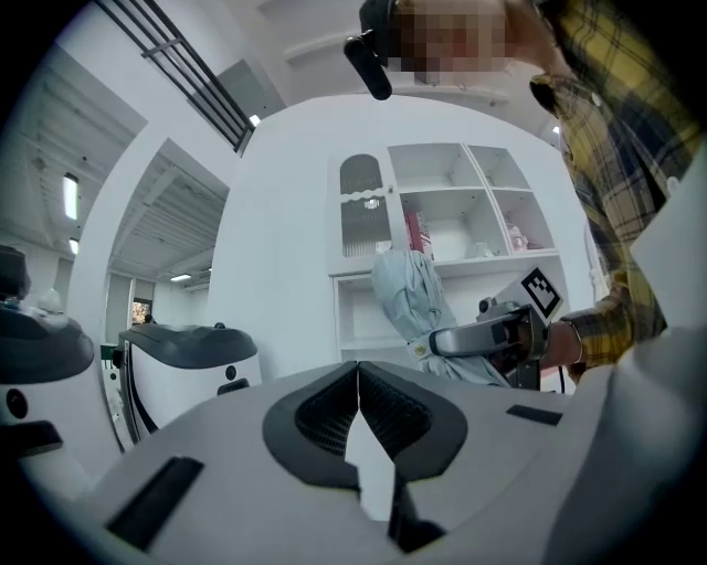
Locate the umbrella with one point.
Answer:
(402, 296)

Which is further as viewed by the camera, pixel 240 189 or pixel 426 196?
pixel 240 189

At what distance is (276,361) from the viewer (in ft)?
2.749

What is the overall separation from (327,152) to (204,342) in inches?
53.93

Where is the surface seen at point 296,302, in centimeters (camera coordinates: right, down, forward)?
(-31.2, 11.6, 87.4)

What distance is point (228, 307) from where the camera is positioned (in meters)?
1.003

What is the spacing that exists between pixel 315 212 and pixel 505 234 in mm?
968

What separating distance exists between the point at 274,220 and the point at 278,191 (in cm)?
25.8

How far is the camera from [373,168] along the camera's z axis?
65.4 cm

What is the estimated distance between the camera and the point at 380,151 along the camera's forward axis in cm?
66.8

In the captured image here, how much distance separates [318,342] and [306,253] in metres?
0.492

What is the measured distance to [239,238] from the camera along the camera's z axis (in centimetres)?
110.2

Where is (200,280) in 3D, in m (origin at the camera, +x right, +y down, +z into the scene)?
(-4.392, -0.021, 3.781)

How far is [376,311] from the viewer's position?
779mm

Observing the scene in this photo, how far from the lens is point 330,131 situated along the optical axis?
3.706 feet

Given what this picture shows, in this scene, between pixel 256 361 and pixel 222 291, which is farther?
pixel 222 291

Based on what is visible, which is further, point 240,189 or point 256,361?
point 240,189

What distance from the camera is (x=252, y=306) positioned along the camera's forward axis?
37.35 inches
